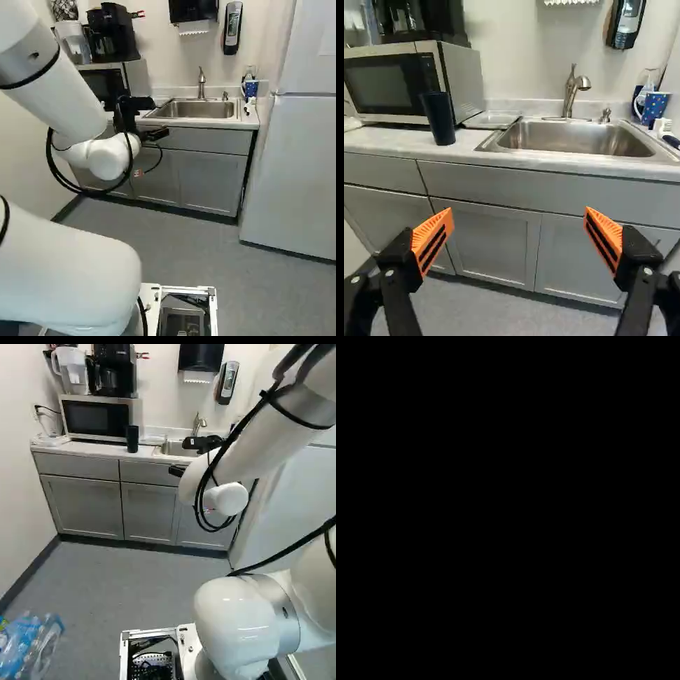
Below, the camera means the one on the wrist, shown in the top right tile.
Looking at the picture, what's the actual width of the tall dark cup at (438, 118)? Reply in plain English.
Around 0.075 m across.
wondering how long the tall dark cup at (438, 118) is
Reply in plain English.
Approximately 0.171 m.
